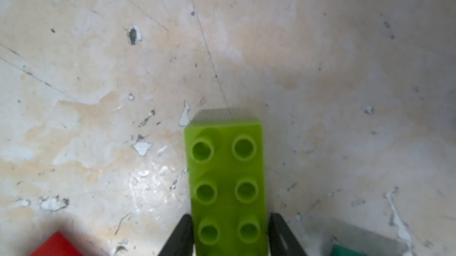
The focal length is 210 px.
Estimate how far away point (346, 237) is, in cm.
9.6
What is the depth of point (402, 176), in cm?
9.1
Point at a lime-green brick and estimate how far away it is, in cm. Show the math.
Pixel: (223, 144)
Edge pixels: (191, 202), (265, 198)
Span in pixels = sqrt((265 - 191)**2 + (202 - 198)**2) = 74 px
Actual span ~ 2.9 cm
Depth = focal length * actual span / span in pixels = 210 * 2.9 / 74 = 8.2 cm
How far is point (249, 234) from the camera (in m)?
0.082
